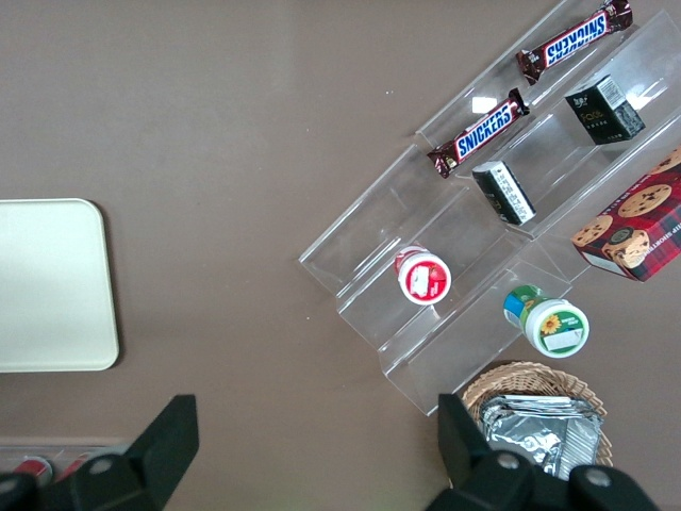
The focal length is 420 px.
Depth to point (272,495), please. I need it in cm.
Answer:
66.5 centimeters.
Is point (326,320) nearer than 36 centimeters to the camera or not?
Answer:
No.
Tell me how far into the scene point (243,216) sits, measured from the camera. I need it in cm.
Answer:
59.2 centimeters.
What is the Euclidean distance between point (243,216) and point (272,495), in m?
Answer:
0.438 meters.
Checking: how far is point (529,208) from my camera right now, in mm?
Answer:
423 millimeters.
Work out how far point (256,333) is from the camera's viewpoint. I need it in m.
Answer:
0.621 meters.
